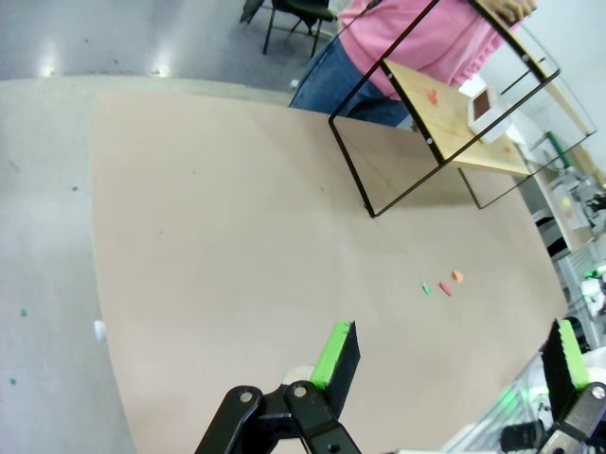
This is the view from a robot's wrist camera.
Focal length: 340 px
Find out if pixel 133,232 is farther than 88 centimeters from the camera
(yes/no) no
